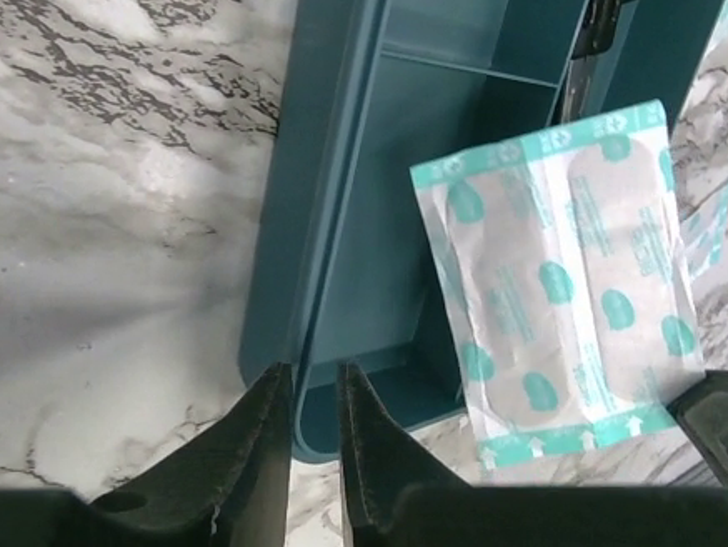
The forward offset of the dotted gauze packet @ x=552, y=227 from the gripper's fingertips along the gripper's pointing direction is 37 mm.
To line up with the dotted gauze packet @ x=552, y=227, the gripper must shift right.
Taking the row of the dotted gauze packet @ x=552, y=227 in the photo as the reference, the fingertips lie below it.
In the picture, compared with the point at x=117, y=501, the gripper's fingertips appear higher.
